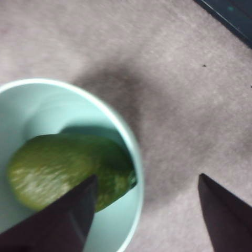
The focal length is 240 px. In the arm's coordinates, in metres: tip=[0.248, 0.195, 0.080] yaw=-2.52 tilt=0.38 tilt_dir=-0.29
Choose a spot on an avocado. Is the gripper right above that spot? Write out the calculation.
Avocado: pixel (53, 168)
Where the gripper would land: (165, 159)
Error right in the image ~ -0.058 m
Error up in the image ~ 0.002 m
Image right, in the arm's axes = (cos(yaw), sin(yaw)) = (cos(-2.52), sin(-2.52)) = (-0.813, -0.582)
Image up, in the arm's axes = (-sin(yaw), cos(yaw)) = (0.582, -0.813)
Move = error right * image right + error up * image up = -0.058 * (-0.813, -0.582) + 0.002 * (0.582, -0.813) = (0.048, 0.032) m
Goal = tip + move = (0.248, 0.195) + (0.048, 0.032) = (0.296, 0.227) m
Distance to move = sqrt(0.048**2 + 0.032**2) = 0.058 m
Lined up (within 0.02 m)? 0.058 >= 0.02, so no
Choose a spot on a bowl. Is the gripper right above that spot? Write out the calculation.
Bowl: pixel (7, 105)
Where the gripper would land: (165, 159)
Error right in the image ~ -0.092 m
Error up in the image ~ 0.039 m
Image right, in the arm's axes = (cos(yaw), sin(yaw)) = (cos(-2.52), sin(-2.52)) = (-0.813, -0.582)
Image up, in the arm's axes = (-sin(yaw), cos(yaw)) = (0.582, -0.813)
Move = error right * image right + error up * image up = -0.092 * (-0.813, -0.582) + 0.039 * (0.582, -0.813) = (0.097, 0.022) m
Goal = tip + move = (0.248, 0.195) + (0.097, 0.022) = (0.345, 0.217) m
Distance to move = sqrt(0.097**2 + 0.022**2) = 0.099 m
Lined up (within 0.02 m)? 0.099 >= 0.02, so no
